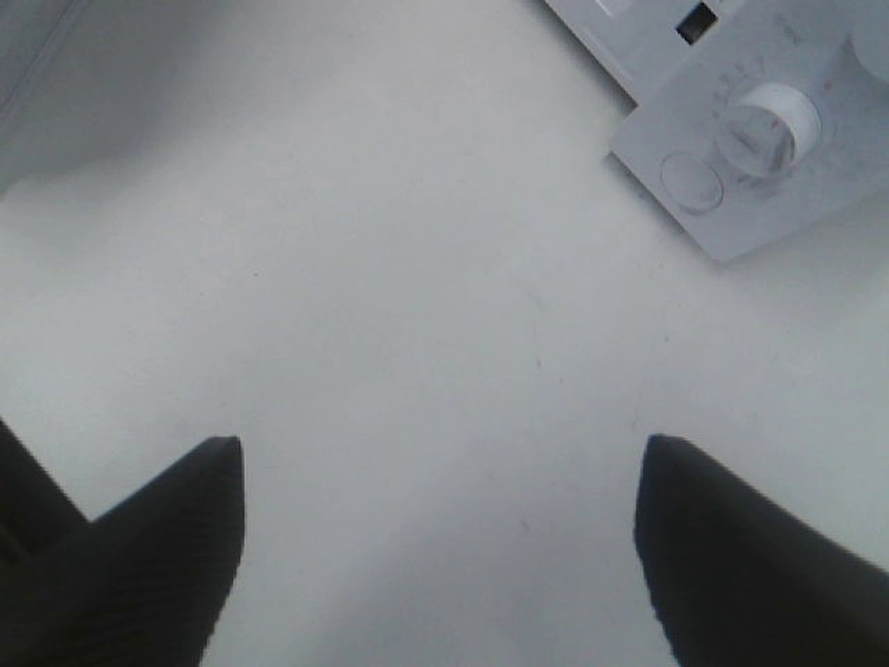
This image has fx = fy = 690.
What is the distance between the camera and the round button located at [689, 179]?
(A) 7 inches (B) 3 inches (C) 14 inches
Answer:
C
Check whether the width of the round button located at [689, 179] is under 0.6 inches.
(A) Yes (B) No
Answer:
B
